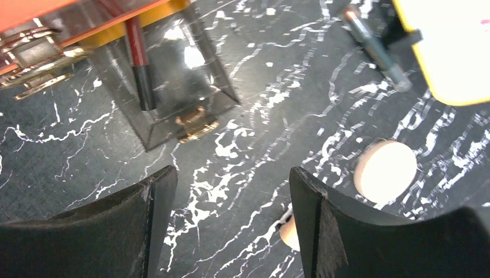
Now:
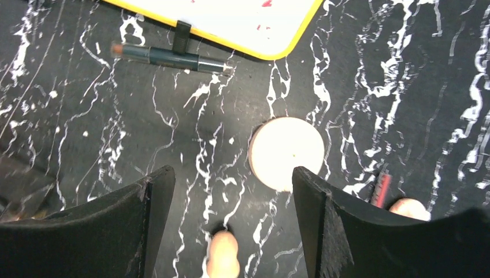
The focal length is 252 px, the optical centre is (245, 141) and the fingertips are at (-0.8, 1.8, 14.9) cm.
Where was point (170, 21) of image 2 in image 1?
[408, 25]
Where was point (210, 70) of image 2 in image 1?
[389, 78]
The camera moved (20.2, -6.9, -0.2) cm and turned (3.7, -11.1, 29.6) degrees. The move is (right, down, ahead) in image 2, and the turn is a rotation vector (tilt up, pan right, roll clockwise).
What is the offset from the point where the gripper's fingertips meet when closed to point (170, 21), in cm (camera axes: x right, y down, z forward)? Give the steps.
Same point in image 1: (408, 25)
Lens distortion: small
With the camera's turn undone = (408, 25) rotated by (-3.7, 11.1, -29.6) degrees = (389, -53)
Shift in x = 389 − 170 = 219 px
Pixels from centre = 389 − 245 = 144 px
Depth = (focal length × move right − pixels from centre × move ahead) ÷ shift = (252 × 20.2 − 144 × (-0.2)) ÷ 219 = (5090.4 − (-28.8)) ÷ 219 = 5119.2 ÷ 219 = 23.4 cm
Right of the camera ≈ -7.0 cm
Down from the camera ≈ -11.3 cm
From the fingertips = (right, down, depth) − fingertips = (-7.0, -11.3, 23.4) − (-0.8, 1.8, 14.9) = (-6.2, -13.1, 8.5) cm
Between the fingers? no
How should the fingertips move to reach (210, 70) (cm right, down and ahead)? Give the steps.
Same point in image 1: (389, 78)
Lens distortion: small
With the camera's turn undone = (389, 78) rotated by (-3.7, 11.1, -29.6) degrees = (401, 6)
Shift in x = 401 − 210 = 191 px
Pixels from centre = 401 − 245 = 156 px
Depth = (focal length × move right − pixels from centre × move ahead) ÷ shift = (252 × 20.2 − 156 × (-0.2)) ÷ 191 = (5090.4 − (-31.2)) ÷ 191 = 5121.6 ÷ 191 = 26.8 cm
Right of the camera = (x − centre x) × depth ÷ focal length = (210 − 245) × 26.8 ÷ 252 = -3.7 cm
Down from the camera = (y − centre y) × depth ÷ focal length = (70 − 141) × 26.8 ÷ 252 = -7.6 cm
From the fingertips = (right, down, depth) − fingertips = (-3.7, -7.6, 26.8) − (-0.8, 1.8, 14.9) = (-2.9, -9.4, 11.9) cm
Between the fingers? no
